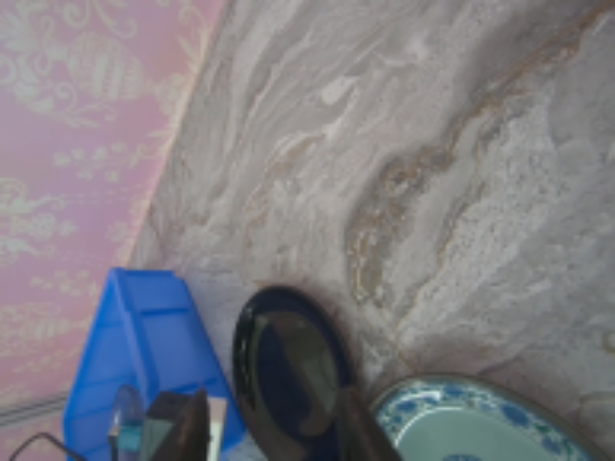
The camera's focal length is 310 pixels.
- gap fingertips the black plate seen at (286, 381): 8 in.
